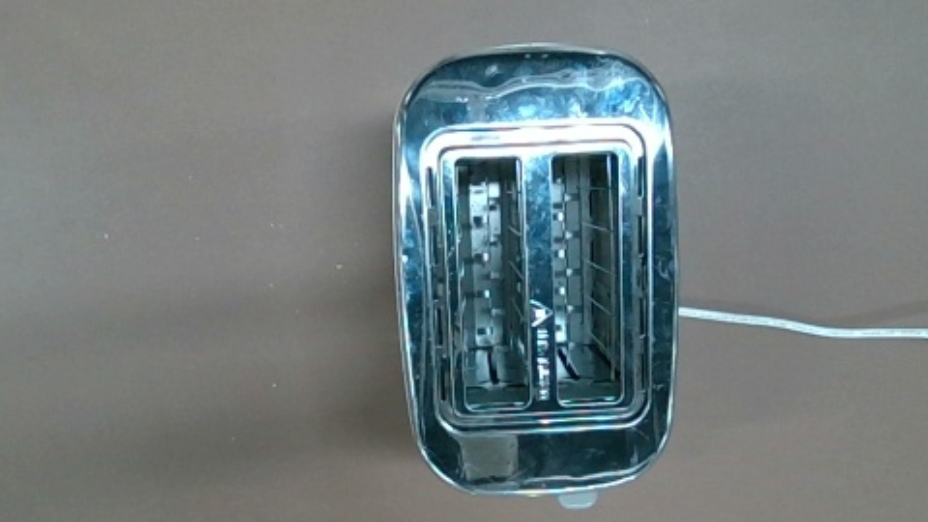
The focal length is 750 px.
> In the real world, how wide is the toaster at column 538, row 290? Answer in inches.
It measures about 6.0 inches.
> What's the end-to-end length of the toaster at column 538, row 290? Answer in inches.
Around 9.6 inches long.
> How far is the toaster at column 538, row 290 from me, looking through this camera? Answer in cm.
It's roughly 41.0 centimeters from the lens.
